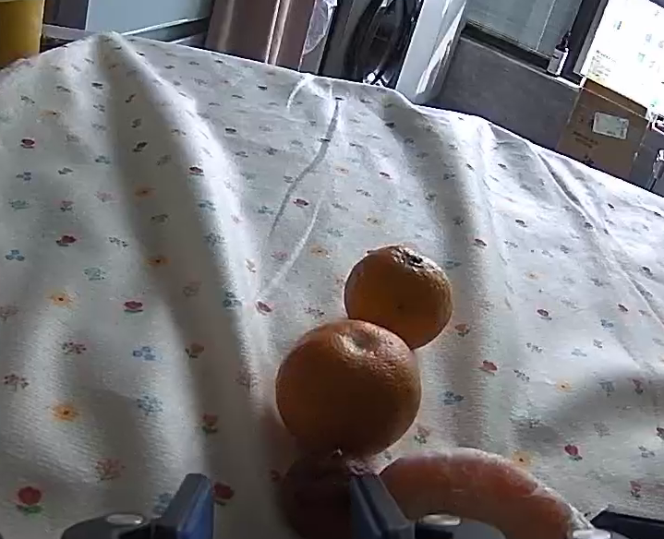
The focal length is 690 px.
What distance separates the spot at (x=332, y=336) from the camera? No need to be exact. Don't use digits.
One hundred ninety-five millimetres

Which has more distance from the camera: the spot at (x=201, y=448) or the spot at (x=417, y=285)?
The spot at (x=417, y=285)

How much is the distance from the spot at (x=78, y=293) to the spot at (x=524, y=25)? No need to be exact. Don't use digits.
Two thousand eight hundred fifty-one millimetres

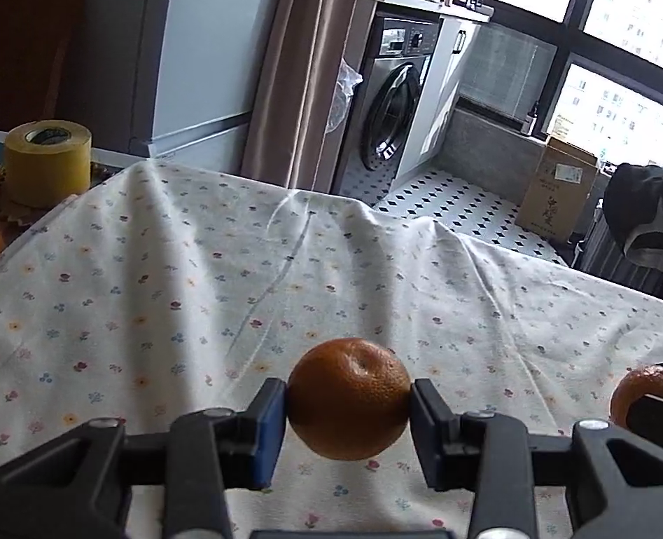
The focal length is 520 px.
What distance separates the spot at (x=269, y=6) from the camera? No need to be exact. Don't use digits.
One thousand twenty-five millimetres

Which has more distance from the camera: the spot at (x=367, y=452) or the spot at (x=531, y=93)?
The spot at (x=531, y=93)

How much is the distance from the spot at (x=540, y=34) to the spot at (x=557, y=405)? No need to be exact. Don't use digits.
Two thousand six hundred thirty-seven millimetres

